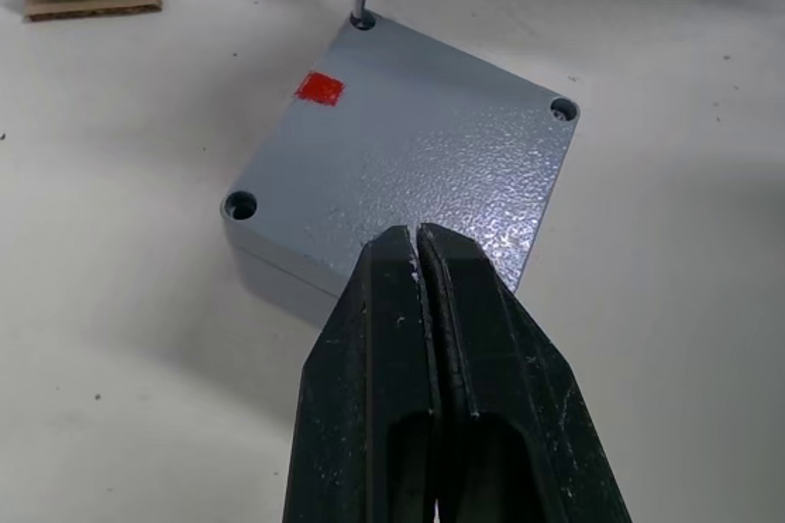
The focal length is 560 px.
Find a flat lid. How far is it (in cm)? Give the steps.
Location: (417, 143)
Opposite edges: (269, 134), (530, 251)
Apparent span = √((530 - 269)² + (251 - 134)²) = 286 px
Real span ≈ 7.0 cm
Depth = focal length · real span / apparent span = 560 · 7.0 / 286 = 13.7 cm
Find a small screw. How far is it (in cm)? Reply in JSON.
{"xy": [358, 2], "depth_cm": 15.9}
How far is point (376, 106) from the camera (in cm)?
14.6
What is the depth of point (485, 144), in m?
0.145
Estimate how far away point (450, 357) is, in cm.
6.4
